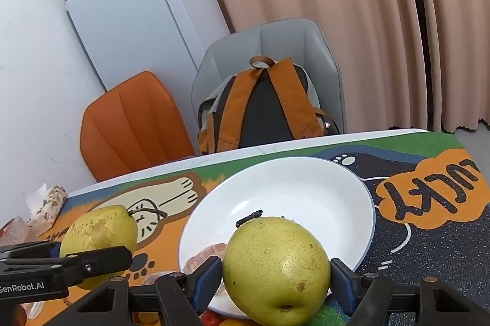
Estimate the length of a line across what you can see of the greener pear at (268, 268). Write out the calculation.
Actual span ≈ 5.6 cm
Edges: (227, 243), (323, 301)
Apparent span = √((323 - 227)² + (301 - 243)²) = 112 px
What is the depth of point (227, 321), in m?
0.21
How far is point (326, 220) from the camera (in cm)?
29.0
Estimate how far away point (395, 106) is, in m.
1.42
